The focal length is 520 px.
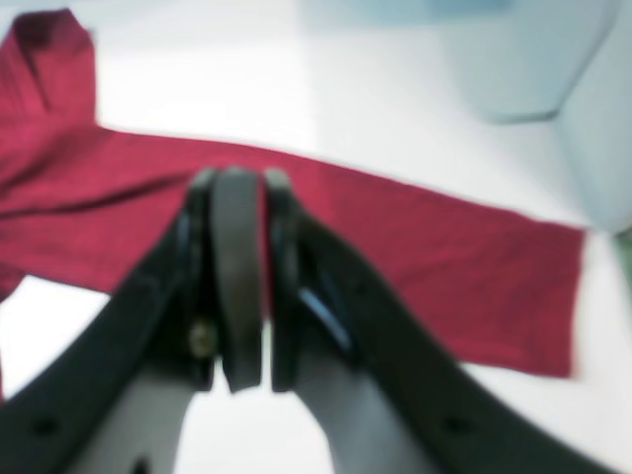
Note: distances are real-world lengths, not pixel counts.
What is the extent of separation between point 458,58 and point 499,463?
41.8 cm

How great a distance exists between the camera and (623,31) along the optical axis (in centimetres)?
32.2

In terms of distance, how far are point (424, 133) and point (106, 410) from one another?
1.181 feet

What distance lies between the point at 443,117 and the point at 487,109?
1.32 inches

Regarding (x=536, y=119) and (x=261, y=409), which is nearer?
(x=261, y=409)

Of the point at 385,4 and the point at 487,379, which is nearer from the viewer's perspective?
the point at 487,379

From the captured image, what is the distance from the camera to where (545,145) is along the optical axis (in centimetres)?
39.0

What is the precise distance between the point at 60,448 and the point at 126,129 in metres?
0.363

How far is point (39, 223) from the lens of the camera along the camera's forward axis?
1.113ft

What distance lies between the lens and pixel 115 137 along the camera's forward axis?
0.375 m

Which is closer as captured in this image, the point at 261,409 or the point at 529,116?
the point at 261,409

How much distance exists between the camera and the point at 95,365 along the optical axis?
0.065 m

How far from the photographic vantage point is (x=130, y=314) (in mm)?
76

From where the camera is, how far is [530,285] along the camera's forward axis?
0.339 m

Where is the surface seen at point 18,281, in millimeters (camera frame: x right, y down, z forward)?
(-193, 29, 319)

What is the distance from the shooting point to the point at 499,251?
1.147 ft

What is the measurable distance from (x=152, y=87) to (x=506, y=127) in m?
0.267

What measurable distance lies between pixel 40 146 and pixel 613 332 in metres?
0.398

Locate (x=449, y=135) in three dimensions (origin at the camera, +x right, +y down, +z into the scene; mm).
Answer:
(94, -72, 391)

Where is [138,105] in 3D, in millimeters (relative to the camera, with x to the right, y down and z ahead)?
(-137, -101, 392)

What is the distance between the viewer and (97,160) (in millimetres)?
365
